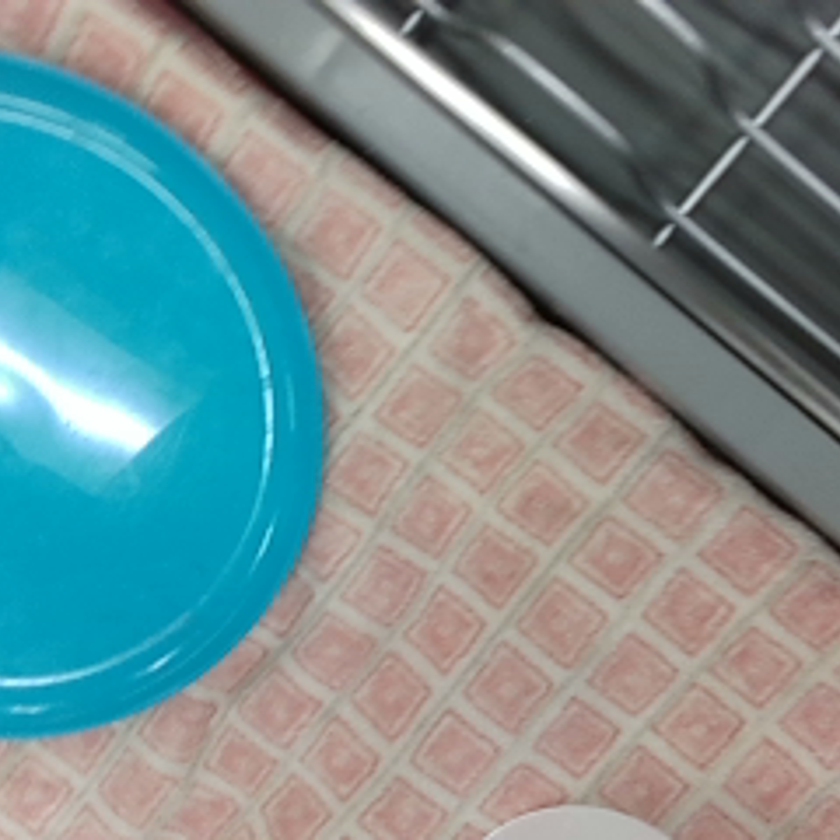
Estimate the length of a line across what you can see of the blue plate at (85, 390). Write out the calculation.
Actual span ≈ 16.2 cm
Edge pixels: (84, 85), (84, 726)
Span in pixels = 726 − 85 = 641 px
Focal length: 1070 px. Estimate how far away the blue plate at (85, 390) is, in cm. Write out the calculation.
Depth = focal length × actual span ÷ span in pixels = 1070 × 16.2 ÷ 641 = 27.0 cm
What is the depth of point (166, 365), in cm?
26.8
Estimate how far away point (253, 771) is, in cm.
29.2
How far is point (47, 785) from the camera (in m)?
0.30
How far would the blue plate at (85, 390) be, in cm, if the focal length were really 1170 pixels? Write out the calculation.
Depth = focal length × actual span ÷ span in pixels = 1170 × 16.2 ÷ 641 = 29.6 cm
